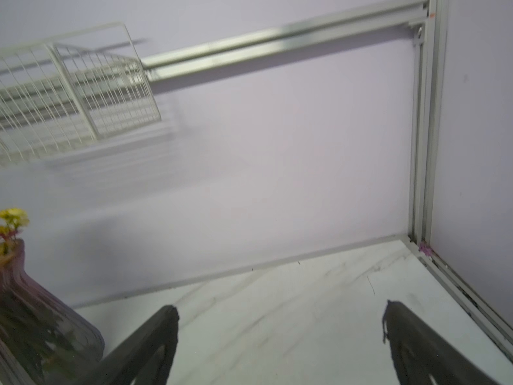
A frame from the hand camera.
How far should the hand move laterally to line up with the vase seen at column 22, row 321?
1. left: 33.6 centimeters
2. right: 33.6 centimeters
1.
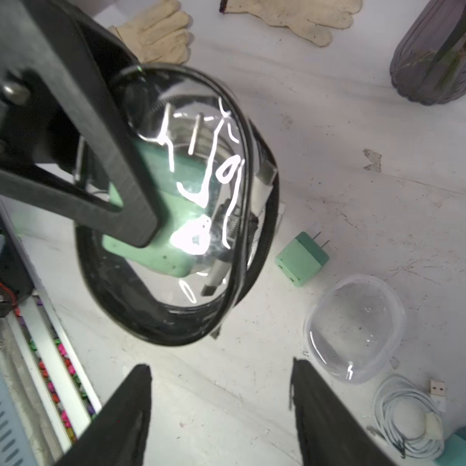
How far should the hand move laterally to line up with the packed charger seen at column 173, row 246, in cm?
left: 1.8 centimeters
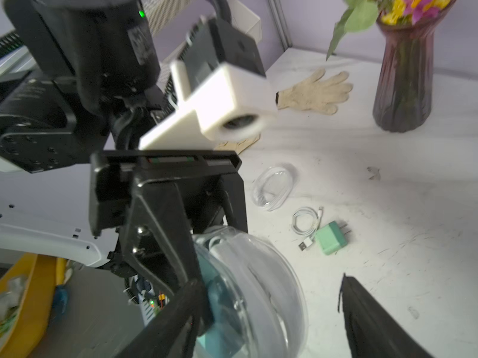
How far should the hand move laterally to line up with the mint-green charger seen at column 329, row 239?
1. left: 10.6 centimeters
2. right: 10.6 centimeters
2.
